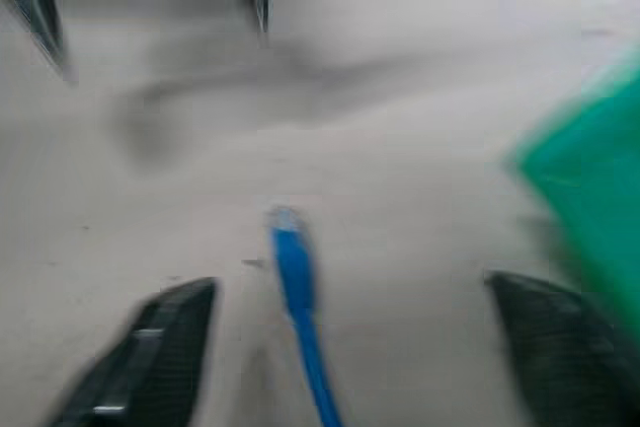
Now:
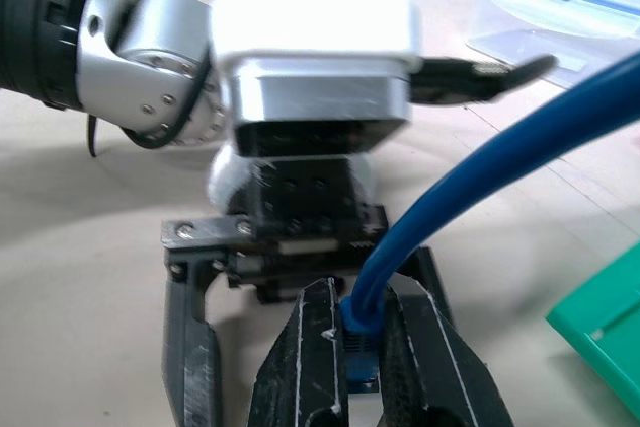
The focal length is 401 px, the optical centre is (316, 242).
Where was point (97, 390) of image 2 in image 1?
[76, 206]
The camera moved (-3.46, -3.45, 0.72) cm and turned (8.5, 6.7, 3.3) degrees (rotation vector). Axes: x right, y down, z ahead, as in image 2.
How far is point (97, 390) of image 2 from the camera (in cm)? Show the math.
Match in image 1: (76, 206)
Lens distortion: small
Without the rotation = (76, 206) rotated by (-8.5, -6.7, -3.3) degrees = (7, 282)
Parallax in y = 282 - 390 = -108 px
Pixels from centre = 282 - 242 = 40 px
Depth = (focal length × move down - pixels from centre × move ahead) / parallax = (401 × (-3.45) - 40 × 0.72) / (-108) = (-1383.45 - 28.8) / (-108) = -1412.25 / (-108) = 13.1 cm
